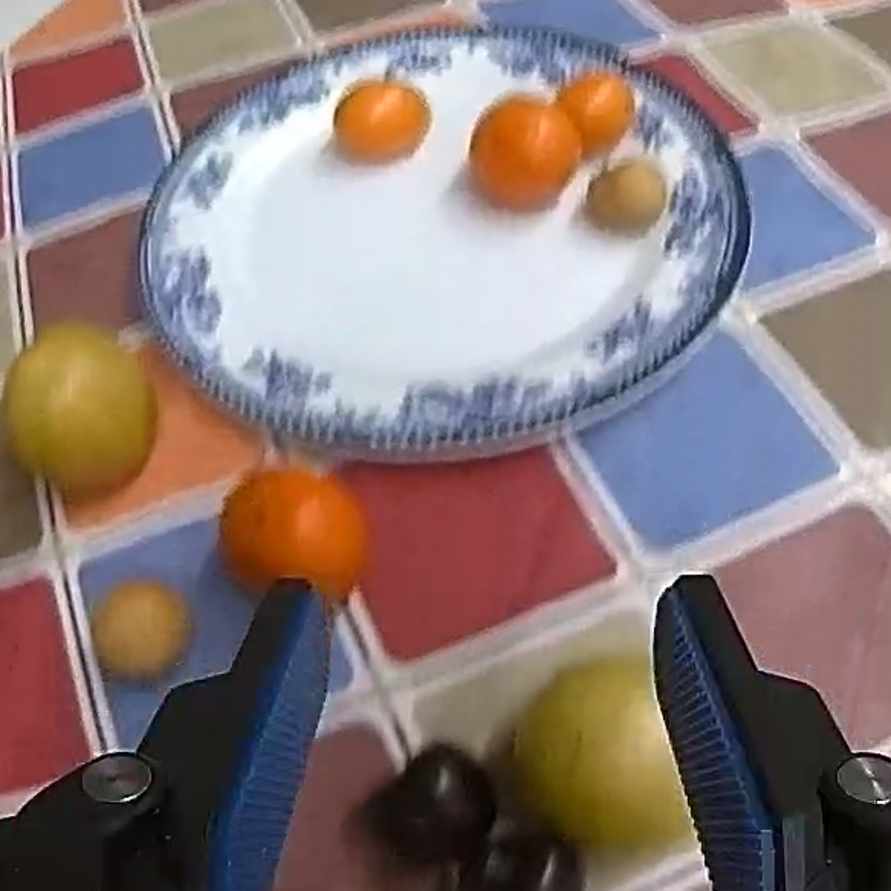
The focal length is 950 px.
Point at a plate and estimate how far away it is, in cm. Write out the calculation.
Pixel: (327, 298)
Opposite edges: (140, 251), (748, 238)
Apparent size = √((748 − 140)² + (251 − 238)²) = 608 px
True size ≈ 21.3 cm
Depth = focal length × true size ÷ apparent size = 950 × 21.3 ÷ 608 = 33.3 cm
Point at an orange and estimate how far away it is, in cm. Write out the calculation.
Pixel: (523, 147)
Opposite edges: (497, 205), (549, 101)
Apparent size = √((549 − 497)² + (205 − 101)²) = 116 px
True size ≈ 4.1 cm
Depth = focal length × true size ÷ apparent size = 950 × 4.1 ÷ 116 = 33.6 cm
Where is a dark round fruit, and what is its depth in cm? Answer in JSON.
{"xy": [430, 816], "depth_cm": 19.1}
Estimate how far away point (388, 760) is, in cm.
21.9
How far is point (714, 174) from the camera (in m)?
0.331
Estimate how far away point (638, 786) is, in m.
0.178
